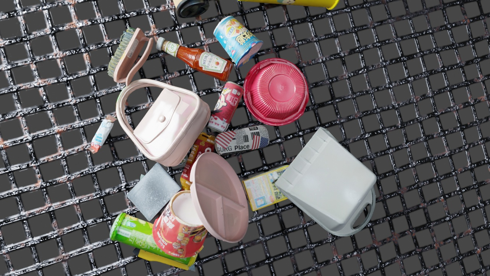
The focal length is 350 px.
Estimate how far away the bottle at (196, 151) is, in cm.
92.1
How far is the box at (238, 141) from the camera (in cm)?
94.1
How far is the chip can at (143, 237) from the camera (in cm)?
88.9
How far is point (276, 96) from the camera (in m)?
0.930
